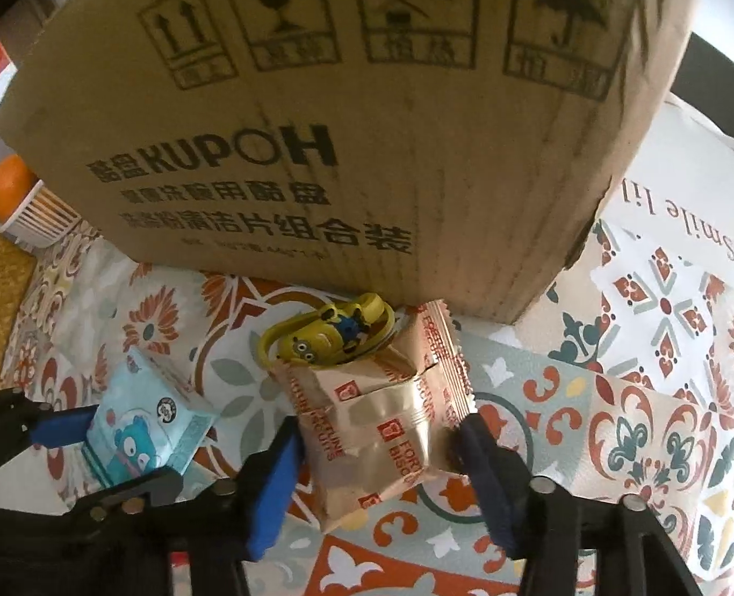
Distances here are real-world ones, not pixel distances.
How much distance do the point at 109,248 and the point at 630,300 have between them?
1.153 ft

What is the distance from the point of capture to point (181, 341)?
156 millimetres

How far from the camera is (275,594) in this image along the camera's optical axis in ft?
0.320

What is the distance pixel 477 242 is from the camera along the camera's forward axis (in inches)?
3.28

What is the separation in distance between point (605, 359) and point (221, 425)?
0.180 metres

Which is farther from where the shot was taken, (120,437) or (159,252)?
(159,252)

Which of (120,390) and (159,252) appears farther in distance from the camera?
(159,252)

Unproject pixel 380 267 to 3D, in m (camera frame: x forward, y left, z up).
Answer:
(0.113, -0.005, 0.010)

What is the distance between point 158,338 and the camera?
0.528ft

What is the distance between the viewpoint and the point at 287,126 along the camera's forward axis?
62mm

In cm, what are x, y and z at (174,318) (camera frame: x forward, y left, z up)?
(16.4, 10.8, -0.9)

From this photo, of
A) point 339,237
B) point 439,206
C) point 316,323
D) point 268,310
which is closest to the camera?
point 439,206

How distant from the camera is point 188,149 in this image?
0.073 meters

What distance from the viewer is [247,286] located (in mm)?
162

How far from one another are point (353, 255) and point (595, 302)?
4.61 inches

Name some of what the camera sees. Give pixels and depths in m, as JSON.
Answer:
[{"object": "crinkly gold-brown biscuit packet", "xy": [376, 423], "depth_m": 0.092}]

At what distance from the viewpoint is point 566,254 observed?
2.94 inches

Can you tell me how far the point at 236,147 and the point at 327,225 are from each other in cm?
3.6
